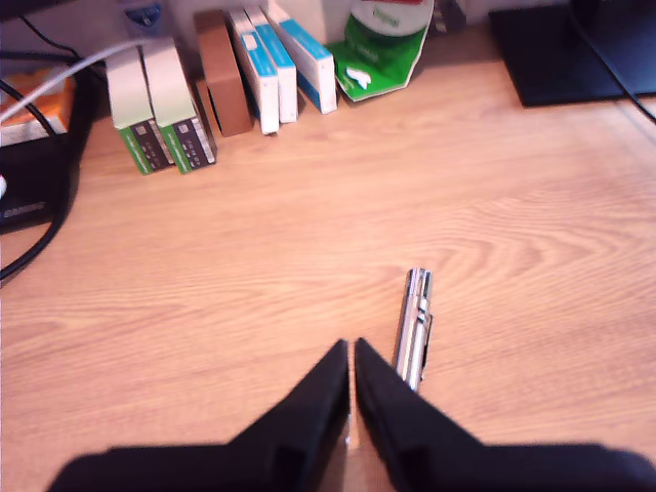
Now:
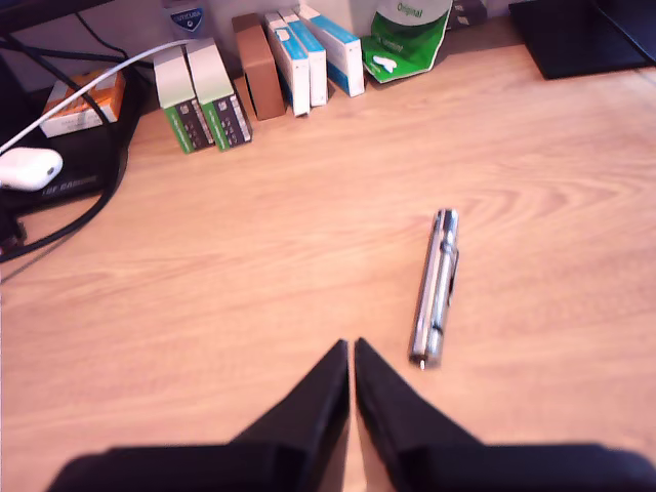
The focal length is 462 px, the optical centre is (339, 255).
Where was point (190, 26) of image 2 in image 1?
[147, 24]
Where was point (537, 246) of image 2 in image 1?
[511, 311]
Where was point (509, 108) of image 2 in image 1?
[486, 139]
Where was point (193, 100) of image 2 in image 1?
[150, 121]
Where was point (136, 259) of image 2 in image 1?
[89, 307]
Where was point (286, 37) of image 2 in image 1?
[253, 45]
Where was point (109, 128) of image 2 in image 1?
[58, 143]
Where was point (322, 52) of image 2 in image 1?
[292, 68]
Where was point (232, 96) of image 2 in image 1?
[194, 119]
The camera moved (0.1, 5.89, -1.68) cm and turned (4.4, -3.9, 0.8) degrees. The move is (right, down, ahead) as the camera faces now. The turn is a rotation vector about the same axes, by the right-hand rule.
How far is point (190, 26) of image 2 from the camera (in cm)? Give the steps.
Match in image 1: (147, 24)
Lens distortion: small
Without the rotation = (147, 24) rotated by (-4.4, 3.9, -0.8) degrees = (186, 74)
Shift in y = 74 − 26 = 48 px
Pixels from centre = 74 − 255 = -181 px
Depth = (focal length × move down − pixels from centre × move ahead) ÷ shift = (462 × 5.89 − (-181) × (-1.68)) ÷ 48 = (2721.18 − 304.08) ÷ 48 = 2417.1 ÷ 48 = 50.4 cm
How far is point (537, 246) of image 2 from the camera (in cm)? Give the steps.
Match in image 1: (511, 311)
Lens distortion: small
Without the rotation = (511, 311) rotated by (-4.4, 3.9, -0.8) degrees = (551, 347)
Shift in y = 347 − 246 = 101 px
Pixels from centre = 347 − 255 = 92 px
Depth = (focal length × move down − pixels from centre × move ahead) ÷ shift = (462 × 5.89 − 92 × (-1.68)) ÷ 101 = (2721.18 − (-154.56)) ÷ 101 = 2875.74 ÷ 101 = 28.5 cm
